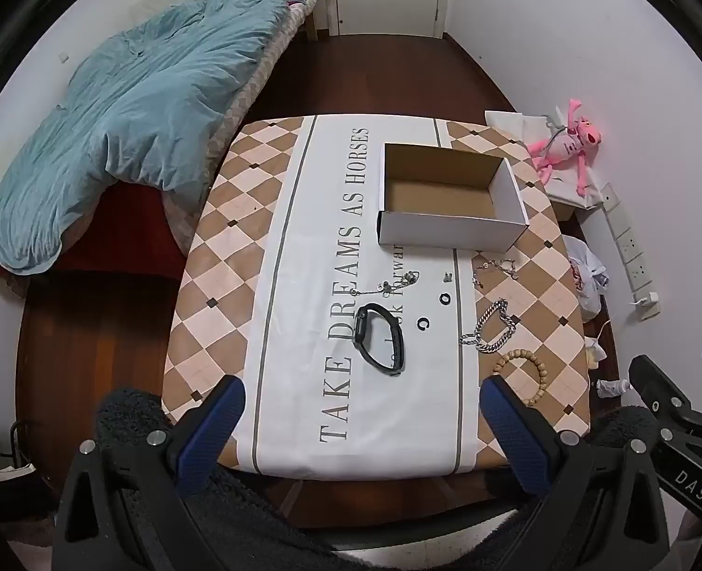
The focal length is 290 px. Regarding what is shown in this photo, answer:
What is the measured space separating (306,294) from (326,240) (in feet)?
0.251

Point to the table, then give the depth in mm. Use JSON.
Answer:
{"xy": [217, 237], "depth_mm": 376}

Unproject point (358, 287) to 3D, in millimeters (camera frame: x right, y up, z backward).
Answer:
(9, -2, -338)

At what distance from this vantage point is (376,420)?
0.279 m

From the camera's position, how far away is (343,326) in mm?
320

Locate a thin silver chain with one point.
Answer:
[490,264]

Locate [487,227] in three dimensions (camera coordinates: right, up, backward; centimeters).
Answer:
(15.8, 6.8, -30.0)

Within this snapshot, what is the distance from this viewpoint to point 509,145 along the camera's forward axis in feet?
1.438

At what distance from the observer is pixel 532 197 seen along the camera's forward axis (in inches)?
15.26

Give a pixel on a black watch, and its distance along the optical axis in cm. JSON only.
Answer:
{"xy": [379, 344], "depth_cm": 31.2}

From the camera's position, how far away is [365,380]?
0.296 metres

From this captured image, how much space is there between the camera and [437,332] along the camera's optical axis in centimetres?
31.3

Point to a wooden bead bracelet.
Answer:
(520,375)

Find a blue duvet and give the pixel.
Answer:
[124, 116]

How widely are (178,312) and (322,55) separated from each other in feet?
6.443

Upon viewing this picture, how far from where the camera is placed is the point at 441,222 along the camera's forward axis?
0.302 m

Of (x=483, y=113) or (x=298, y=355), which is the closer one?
(x=298, y=355)

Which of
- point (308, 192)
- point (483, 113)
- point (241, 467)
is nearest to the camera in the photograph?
point (241, 467)

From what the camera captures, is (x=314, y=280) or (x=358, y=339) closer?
(x=358, y=339)

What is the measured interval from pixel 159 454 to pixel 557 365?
0.396m

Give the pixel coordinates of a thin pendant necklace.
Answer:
(398, 285)

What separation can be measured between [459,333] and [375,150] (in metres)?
0.313

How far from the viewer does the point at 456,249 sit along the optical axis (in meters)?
0.354
